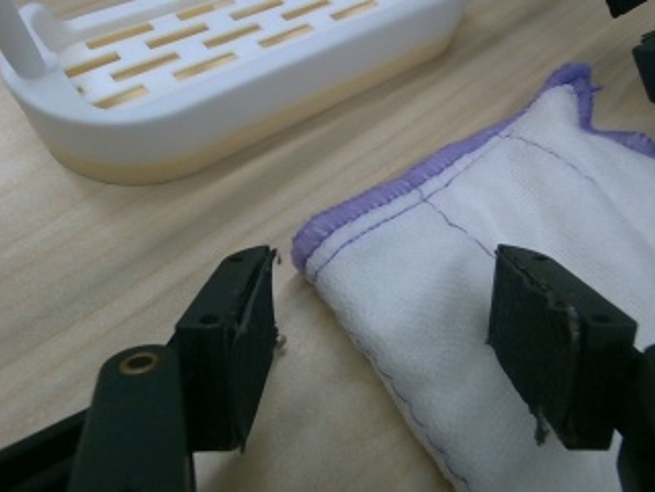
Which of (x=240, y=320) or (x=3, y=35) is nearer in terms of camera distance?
(x=240, y=320)

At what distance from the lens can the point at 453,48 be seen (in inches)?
7.16

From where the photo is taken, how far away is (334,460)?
10.1 cm

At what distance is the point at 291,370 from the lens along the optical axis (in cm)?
11.0

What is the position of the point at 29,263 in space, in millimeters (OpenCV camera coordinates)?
(-78, 5, 119)

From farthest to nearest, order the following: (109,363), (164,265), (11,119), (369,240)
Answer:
1. (11,119)
2. (164,265)
3. (369,240)
4. (109,363)

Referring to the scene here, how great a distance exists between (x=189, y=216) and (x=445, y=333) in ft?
0.262

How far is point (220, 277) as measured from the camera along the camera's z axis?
8.2cm

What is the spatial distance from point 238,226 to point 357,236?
44 mm

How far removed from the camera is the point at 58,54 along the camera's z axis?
13.9cm

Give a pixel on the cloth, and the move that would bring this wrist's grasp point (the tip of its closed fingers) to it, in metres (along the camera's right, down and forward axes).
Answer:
(547,236), offset (0.040, -0.010, -0.004)

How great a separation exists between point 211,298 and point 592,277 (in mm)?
86

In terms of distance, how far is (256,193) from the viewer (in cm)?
13.6

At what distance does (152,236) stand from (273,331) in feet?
0.151

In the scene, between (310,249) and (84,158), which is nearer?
(310,249)

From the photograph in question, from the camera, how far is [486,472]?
82mm

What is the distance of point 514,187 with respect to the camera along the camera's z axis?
119 millimetres

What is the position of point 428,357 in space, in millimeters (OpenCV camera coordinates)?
(24, 26, 103)
